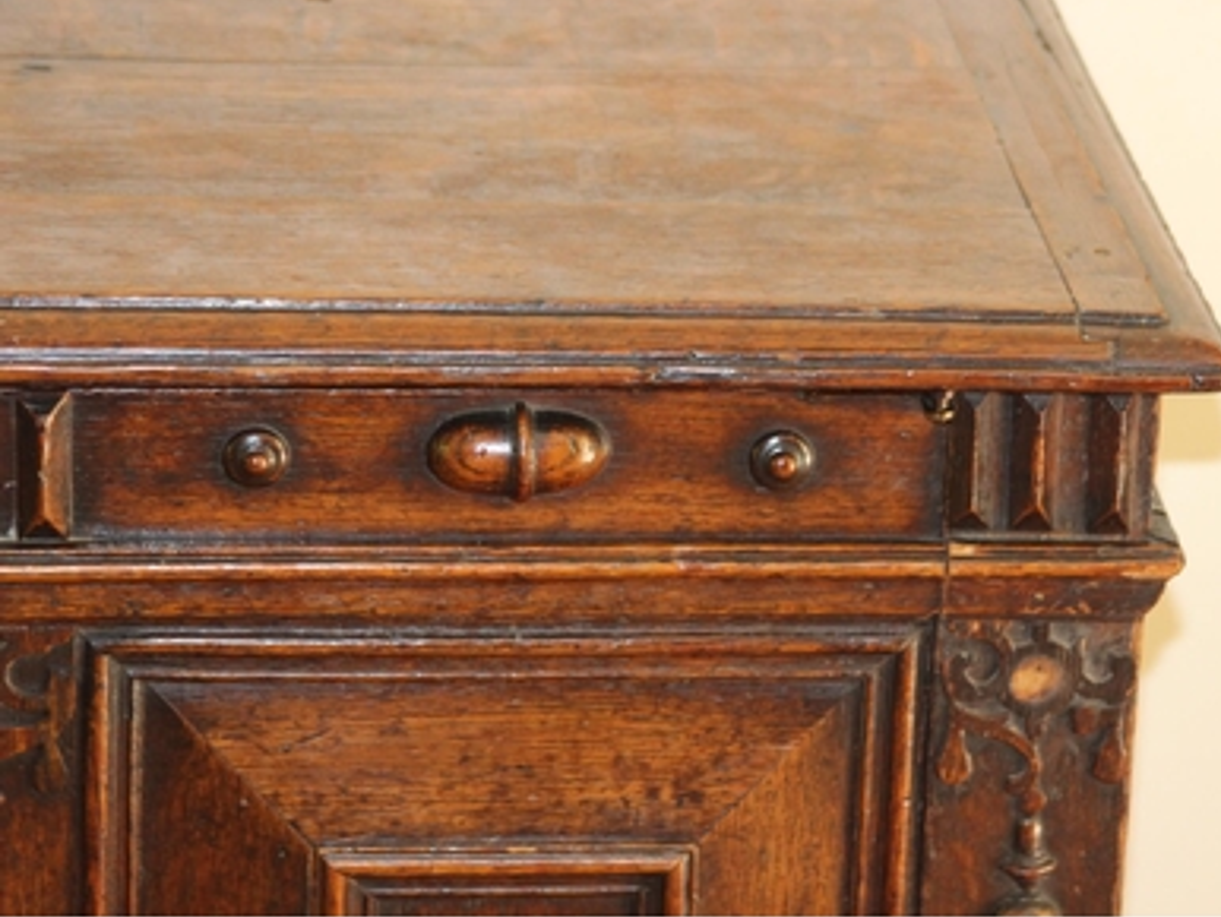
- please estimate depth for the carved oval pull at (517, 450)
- 1.64 m.
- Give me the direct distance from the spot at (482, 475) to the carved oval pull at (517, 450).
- 0.02 m.
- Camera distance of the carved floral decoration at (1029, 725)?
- 1.71 m.
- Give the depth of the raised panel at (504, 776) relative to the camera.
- 1.72 m.
